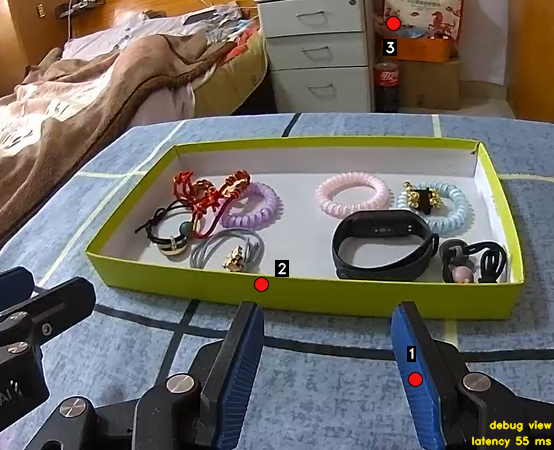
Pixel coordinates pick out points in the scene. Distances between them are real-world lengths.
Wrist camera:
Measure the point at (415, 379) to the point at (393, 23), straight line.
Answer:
159.9 centimeters
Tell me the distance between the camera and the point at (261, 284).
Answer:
20.0 centimeters
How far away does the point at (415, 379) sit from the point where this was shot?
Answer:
8.4 centimeters
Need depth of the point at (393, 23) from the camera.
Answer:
134.2 centimeters
